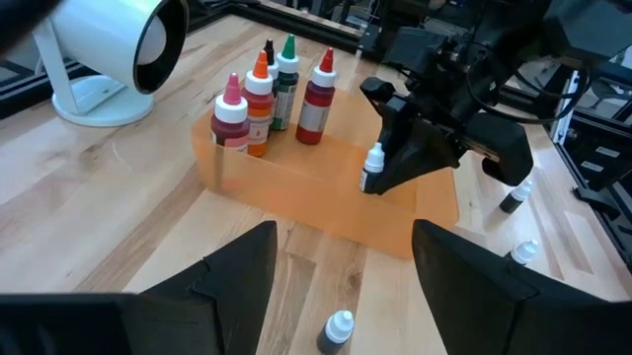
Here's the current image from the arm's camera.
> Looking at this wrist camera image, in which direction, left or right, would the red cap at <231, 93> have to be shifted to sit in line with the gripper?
Right.
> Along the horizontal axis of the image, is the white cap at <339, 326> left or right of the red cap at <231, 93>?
Right.
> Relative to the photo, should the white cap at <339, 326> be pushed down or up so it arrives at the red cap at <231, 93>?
Up.
